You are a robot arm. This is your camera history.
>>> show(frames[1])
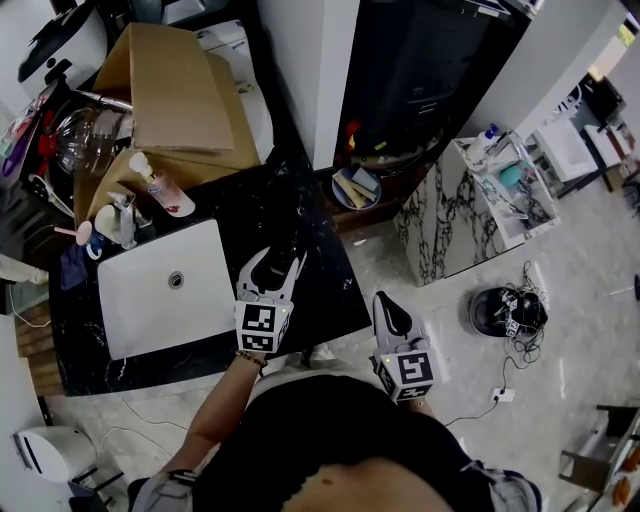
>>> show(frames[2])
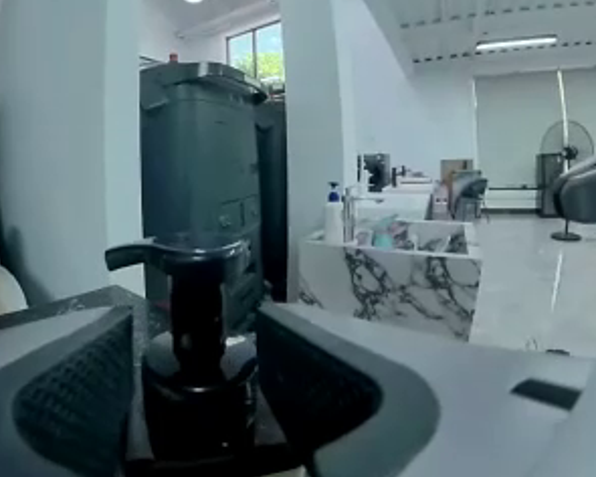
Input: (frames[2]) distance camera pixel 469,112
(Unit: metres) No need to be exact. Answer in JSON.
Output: {"answer_m": 5.4}
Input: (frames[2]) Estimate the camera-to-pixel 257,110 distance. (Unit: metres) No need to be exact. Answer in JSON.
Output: {"answer_m": 1.4}
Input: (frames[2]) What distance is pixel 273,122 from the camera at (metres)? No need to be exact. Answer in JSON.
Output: {"answer_m": 1.4}
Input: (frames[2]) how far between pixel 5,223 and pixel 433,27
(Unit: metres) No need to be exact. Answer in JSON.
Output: {"answer_m": 5.4}
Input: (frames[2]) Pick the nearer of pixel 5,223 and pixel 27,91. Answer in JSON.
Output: {"answer": "pixel 27,91"}
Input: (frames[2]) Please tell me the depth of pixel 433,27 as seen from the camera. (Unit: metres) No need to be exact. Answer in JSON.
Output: {"answer_m": 3.9}
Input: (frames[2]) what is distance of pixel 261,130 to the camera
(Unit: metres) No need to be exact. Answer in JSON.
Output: {"answer_m": 1.4}
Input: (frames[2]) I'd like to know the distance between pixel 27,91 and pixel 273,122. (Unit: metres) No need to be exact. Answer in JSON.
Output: {"answer_m": 1.1}
